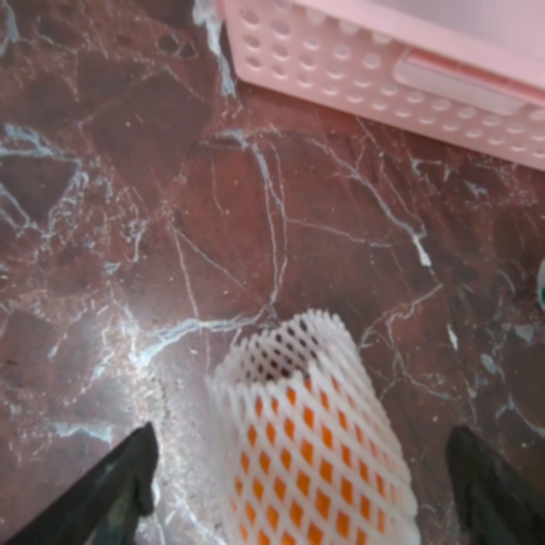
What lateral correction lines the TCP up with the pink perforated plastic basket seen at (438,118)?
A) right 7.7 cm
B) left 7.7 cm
A)
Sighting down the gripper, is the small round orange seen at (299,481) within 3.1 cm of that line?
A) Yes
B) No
A)
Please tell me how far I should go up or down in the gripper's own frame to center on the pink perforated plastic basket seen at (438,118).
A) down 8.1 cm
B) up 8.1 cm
B)
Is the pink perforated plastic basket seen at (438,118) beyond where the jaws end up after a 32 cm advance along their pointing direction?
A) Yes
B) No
B)
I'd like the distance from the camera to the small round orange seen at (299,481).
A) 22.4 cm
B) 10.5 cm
B)
